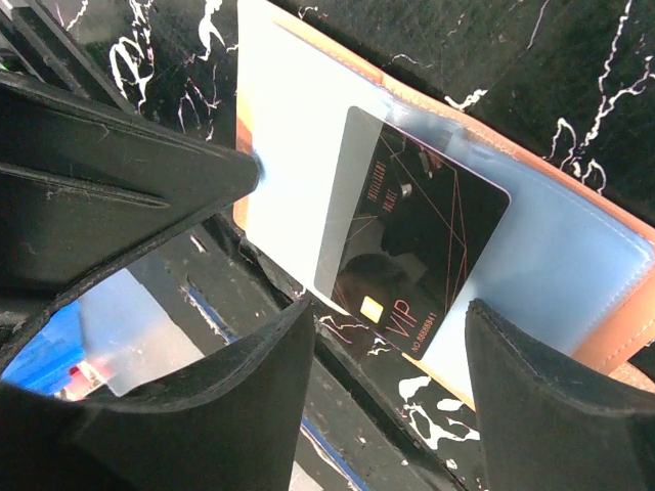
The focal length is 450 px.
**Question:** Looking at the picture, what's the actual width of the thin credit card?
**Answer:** Approx. 5.3 cm.

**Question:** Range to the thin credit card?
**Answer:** Approx. 13.4 cm.

